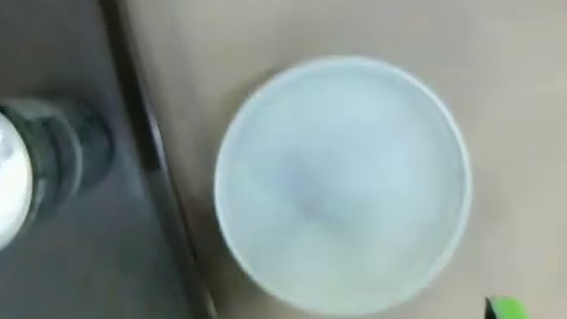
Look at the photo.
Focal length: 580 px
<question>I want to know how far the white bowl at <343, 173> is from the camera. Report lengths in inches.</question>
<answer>12 in.</answer>
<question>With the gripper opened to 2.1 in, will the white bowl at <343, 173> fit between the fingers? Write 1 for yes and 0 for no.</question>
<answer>0</answer>
